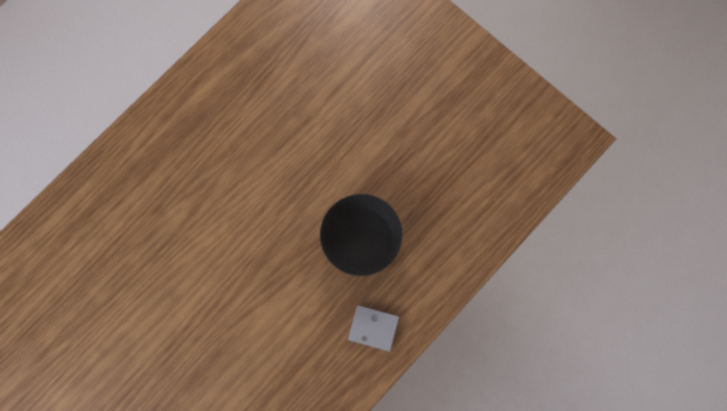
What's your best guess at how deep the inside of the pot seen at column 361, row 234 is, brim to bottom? roughly 6.3 cm
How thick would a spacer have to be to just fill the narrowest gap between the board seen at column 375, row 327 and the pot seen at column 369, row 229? roughly 5.7 cm
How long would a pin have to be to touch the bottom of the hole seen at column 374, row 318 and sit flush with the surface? roughly 0.4 cm
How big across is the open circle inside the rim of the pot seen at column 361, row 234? roughly 14.7 cm
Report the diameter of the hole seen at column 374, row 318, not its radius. roughly 1.3 cm
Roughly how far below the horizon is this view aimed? roughly 79 deg
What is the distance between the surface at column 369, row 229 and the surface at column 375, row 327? roughly 18.2 cm
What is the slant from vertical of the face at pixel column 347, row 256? roughly 90 deg
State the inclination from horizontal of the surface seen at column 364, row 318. roughly 0 deg
